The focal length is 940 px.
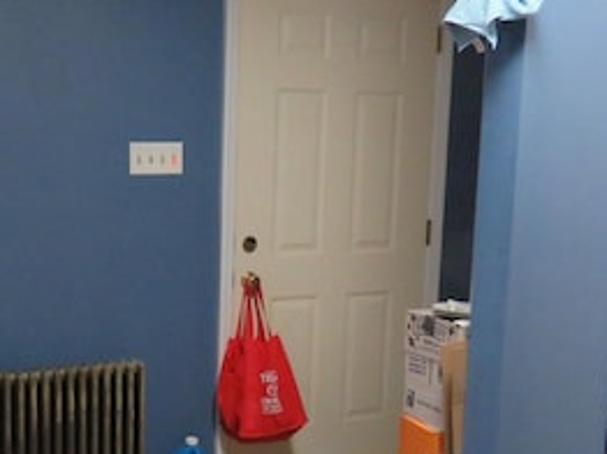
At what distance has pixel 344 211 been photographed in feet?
13.0

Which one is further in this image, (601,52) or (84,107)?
(84,107)

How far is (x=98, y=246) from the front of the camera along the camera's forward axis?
3368mm

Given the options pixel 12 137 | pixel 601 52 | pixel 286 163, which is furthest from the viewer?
pixel 286 163

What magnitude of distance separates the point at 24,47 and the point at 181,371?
4.43ft

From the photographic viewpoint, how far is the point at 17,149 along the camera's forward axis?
3183 mm

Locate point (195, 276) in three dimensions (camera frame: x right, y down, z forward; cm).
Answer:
(-42, 19, 360)

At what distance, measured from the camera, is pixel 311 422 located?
3967 mm

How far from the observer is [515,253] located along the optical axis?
92.9 inches

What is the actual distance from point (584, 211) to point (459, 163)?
1.82 meters

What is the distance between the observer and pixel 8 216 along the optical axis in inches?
125

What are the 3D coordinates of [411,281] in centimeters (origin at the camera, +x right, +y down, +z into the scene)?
(45, 24, 418)

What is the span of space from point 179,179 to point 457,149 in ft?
4.39

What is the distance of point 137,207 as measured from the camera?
3442 millimetres

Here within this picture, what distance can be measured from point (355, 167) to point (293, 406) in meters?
1.02

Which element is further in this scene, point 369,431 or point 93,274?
point 369,431

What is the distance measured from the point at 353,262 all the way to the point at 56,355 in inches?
52.8

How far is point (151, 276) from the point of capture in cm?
349

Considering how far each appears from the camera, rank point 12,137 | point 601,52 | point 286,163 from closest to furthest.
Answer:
point 601,52 → point 12,137 → point 286,163

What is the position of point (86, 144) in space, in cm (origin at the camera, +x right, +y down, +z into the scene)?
(-78, -30, 332)

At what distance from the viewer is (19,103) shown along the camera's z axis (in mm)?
3180

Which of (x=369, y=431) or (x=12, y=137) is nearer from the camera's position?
(x=12, y=137)

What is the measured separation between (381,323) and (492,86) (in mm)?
1849
